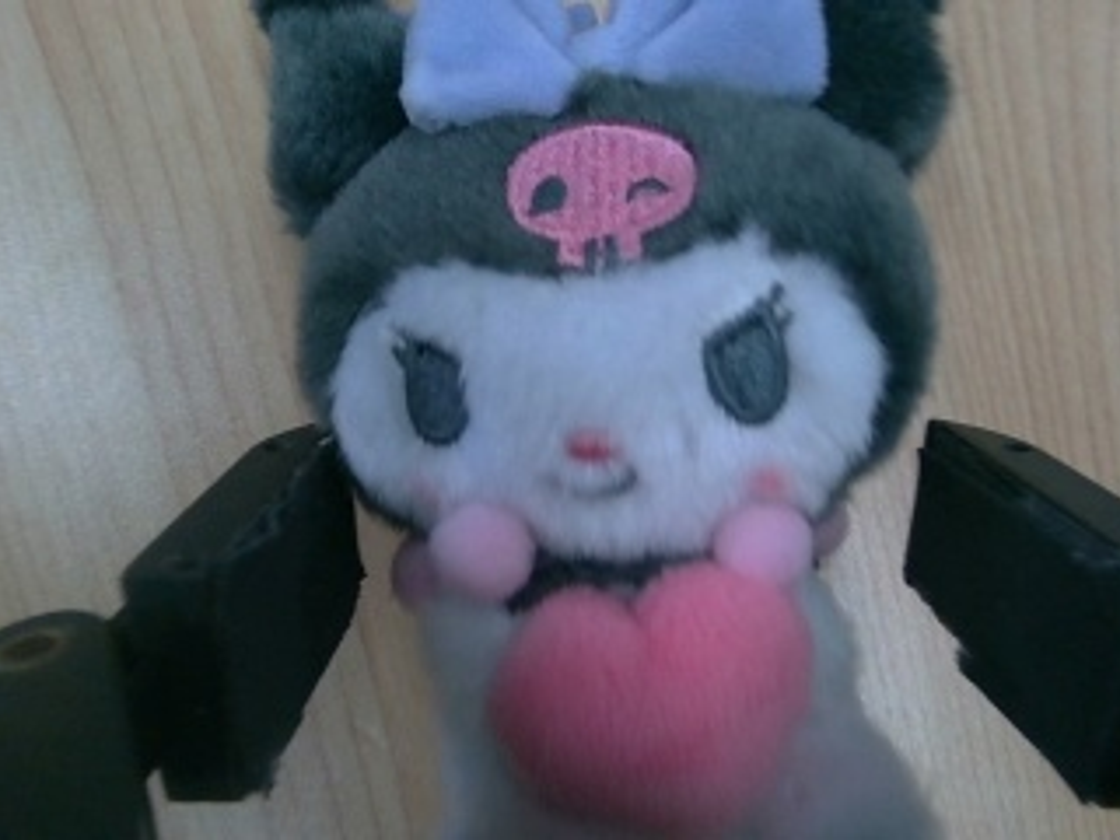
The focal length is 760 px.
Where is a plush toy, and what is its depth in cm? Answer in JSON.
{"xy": [589, 180], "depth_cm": 6.5}
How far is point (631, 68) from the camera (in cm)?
6.9
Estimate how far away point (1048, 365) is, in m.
0.125
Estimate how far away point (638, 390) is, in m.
0.064
